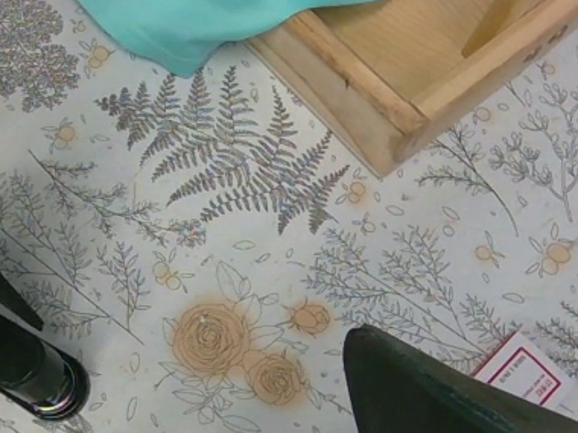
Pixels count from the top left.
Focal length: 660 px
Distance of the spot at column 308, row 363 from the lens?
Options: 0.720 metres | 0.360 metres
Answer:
0.360 metres
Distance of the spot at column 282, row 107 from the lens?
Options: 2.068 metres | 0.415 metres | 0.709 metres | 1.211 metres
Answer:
0.415 metres
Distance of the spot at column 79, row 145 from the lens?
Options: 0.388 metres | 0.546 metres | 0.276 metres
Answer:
0.388 metres
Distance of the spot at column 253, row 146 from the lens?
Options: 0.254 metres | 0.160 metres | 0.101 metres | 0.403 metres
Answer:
0.403 metres
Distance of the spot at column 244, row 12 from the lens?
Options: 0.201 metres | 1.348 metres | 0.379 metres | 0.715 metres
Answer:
0.379 metres
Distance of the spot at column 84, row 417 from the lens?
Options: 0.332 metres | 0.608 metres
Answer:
0.332 metres
